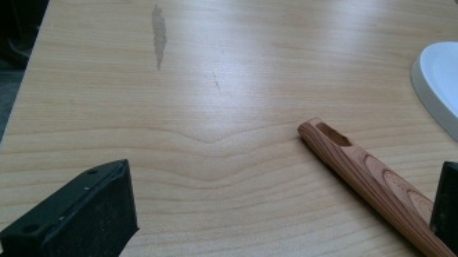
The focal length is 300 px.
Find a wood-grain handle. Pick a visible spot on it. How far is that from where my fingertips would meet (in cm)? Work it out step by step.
Where the fingertips would meet: pixel (277, 185), depth ≈ 11.4 cm
Wood-grain handle: pixel (401, 203), depth ≈ 13.7 cm
Ahead = object depth - fingertip depth = 13.7 - 11.4 = 2.3 cm
Right of the fingertips ≈ 5.9 cm
Down from the fingertips ≈ 1.0 cm
Straight-line distance = √(ahead² + right² + down²) = √(2.3² + 5.9² + 1.0²) = 6.4 cm
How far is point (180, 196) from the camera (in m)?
0.133
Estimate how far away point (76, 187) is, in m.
0.070
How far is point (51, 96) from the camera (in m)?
0.156
